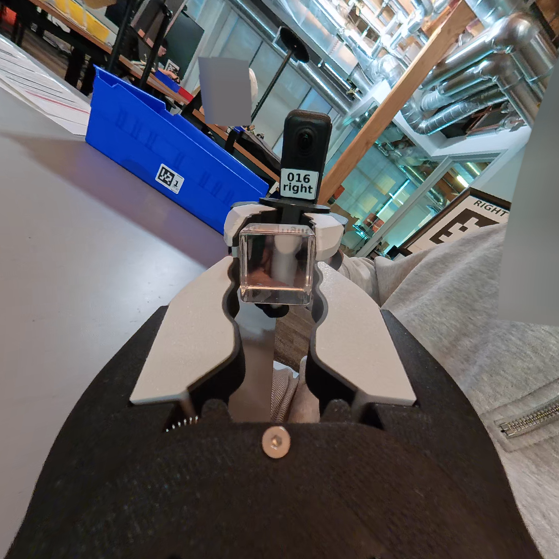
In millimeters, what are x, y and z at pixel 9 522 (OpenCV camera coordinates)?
(-100, 90, 89)

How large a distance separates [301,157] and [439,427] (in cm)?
24.1

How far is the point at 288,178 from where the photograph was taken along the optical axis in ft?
0.833

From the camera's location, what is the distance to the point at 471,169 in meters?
3.493

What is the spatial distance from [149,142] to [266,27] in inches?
269.52

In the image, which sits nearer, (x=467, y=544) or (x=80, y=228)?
(x=467, y=544)

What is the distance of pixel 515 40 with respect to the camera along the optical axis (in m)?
1.639

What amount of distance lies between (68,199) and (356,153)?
2886 millimetres

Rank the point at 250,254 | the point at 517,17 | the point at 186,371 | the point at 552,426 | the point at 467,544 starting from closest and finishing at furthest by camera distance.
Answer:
1. the point at 467,544
2. the point at 186,371
3. the point at 250,254
4. the point at 552,426
5. the point at 517,17

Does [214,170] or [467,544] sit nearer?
[467,544]

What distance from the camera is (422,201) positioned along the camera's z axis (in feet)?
12.752

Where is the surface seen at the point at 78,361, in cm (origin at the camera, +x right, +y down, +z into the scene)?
(-11.9, 4.8, 14.2)

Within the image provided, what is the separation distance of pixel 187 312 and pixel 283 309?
0.180m

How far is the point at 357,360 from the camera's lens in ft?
0.235

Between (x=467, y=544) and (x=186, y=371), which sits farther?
(x=186, y=371)

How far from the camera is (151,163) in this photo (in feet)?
1.244

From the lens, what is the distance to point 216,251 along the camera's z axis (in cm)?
37.1

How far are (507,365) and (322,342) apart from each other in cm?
19.8

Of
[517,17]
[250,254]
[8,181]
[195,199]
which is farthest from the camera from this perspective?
[517,17]

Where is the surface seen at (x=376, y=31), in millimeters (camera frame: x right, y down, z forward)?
(1357, -3465, 3334)

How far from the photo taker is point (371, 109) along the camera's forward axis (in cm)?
432.8

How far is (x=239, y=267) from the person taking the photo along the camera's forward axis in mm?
120

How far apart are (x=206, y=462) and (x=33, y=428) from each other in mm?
122
